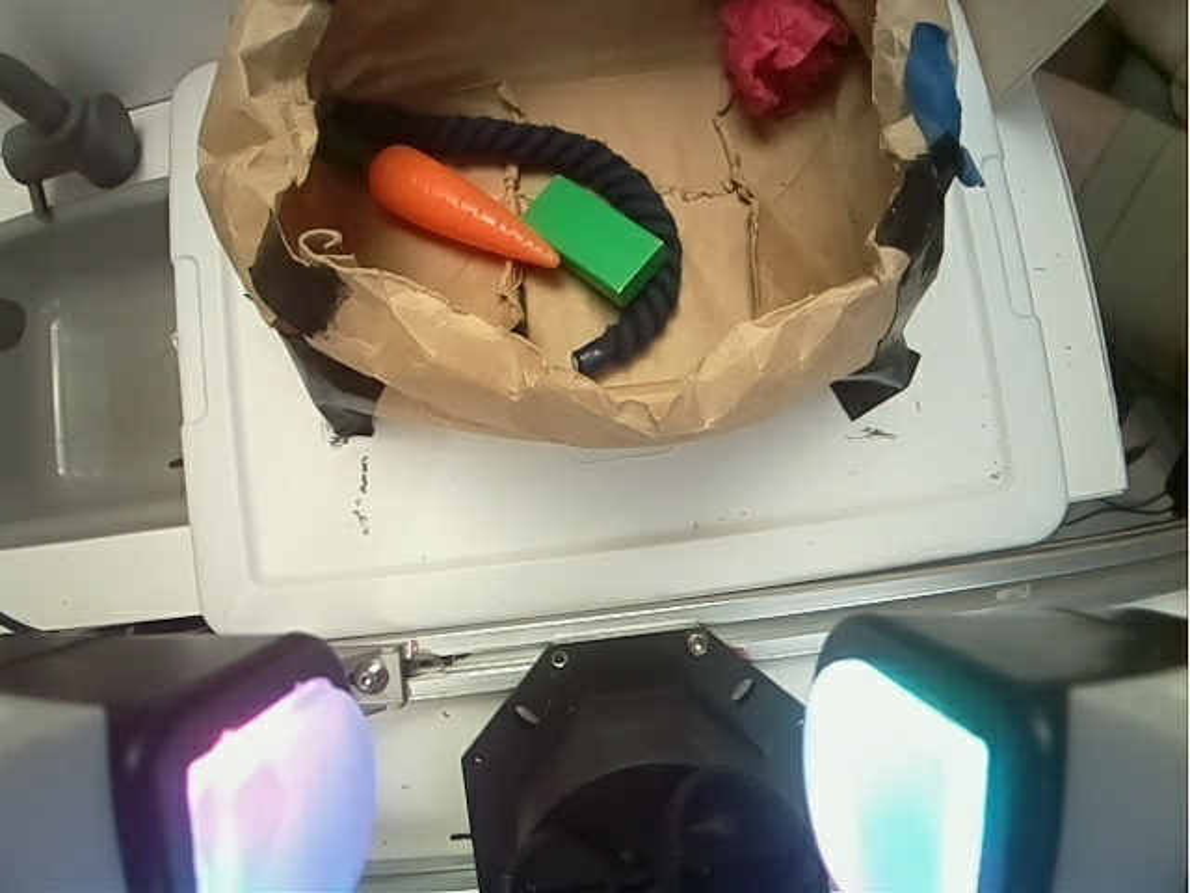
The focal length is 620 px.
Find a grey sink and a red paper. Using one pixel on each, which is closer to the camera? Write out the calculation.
Grey sink: pixel (75, 373), depth ≈ 29.5 cm
Red paper: pixel (781, 47), depth ≈ 24.1 cm
Compare the depths: 24.1 < 29.5
Closer to the camera: red paper
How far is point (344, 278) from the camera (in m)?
0.17
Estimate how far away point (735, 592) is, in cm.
27.1
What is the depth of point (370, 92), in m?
0.28
